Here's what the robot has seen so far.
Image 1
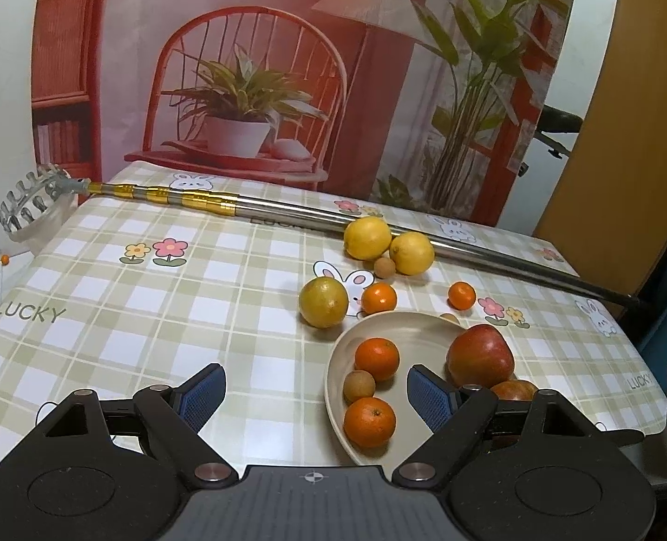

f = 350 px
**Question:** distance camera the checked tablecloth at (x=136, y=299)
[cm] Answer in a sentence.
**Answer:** The checked tablecloth at (x=136, y=299) sits about 29.8 cm away.

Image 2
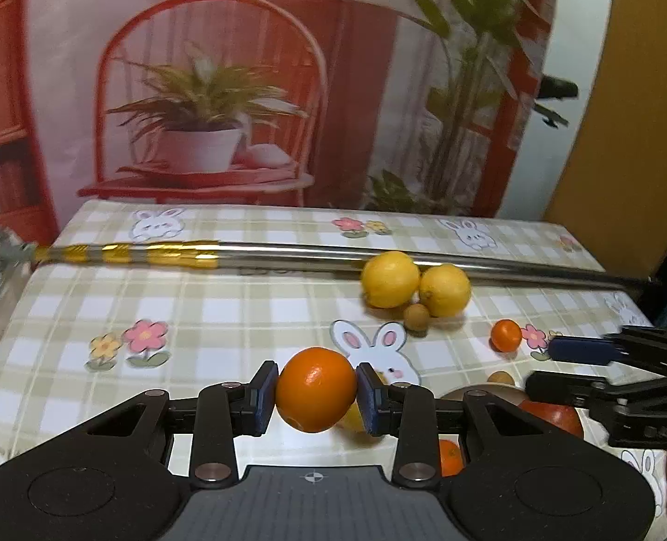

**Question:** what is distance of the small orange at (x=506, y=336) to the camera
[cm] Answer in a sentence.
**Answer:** The camera is 31.7 cm from the small orange at (x=506, y=336).

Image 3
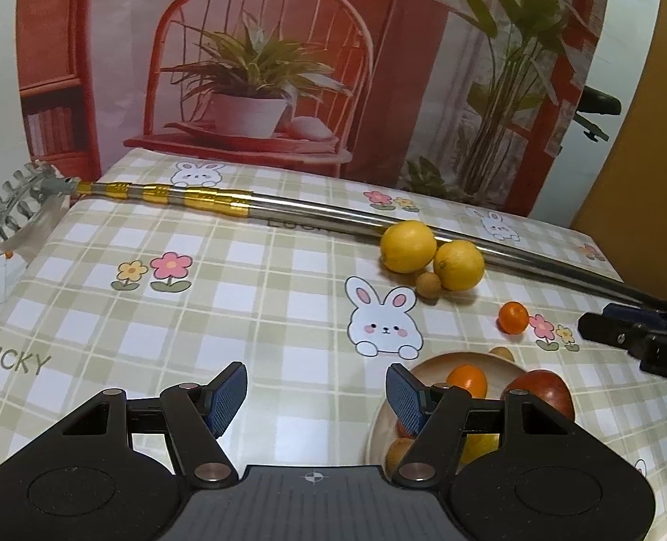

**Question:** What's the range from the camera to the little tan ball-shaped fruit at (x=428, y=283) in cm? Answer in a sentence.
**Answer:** It's about 33.9 cm away.

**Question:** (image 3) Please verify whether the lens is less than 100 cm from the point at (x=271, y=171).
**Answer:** yes

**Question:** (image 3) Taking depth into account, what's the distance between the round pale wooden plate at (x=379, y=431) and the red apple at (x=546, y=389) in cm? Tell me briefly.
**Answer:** Looks like 13.2 cm.

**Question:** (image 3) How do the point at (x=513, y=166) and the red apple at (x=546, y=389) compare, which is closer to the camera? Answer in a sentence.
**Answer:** The red apple at (x=546, y=389) is the nearer one.

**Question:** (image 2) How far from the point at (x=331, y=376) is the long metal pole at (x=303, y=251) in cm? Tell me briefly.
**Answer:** Approximately 24.7 cm.

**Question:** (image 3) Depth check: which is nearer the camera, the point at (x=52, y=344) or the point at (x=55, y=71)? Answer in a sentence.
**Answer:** The point at (x=52, y=344) is nearer the lens.

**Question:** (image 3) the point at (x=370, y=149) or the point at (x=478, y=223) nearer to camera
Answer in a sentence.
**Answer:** It looks like the point at (x=478, y=223) is nearer.

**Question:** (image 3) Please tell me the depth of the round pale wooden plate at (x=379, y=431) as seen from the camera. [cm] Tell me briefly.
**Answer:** Depth: 20.9 cm.

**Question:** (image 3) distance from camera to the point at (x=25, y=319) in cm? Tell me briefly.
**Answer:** Close to 21.9 cm.

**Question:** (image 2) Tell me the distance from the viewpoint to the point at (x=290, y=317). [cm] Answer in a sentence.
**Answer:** I'd estimate 32.4 cm.

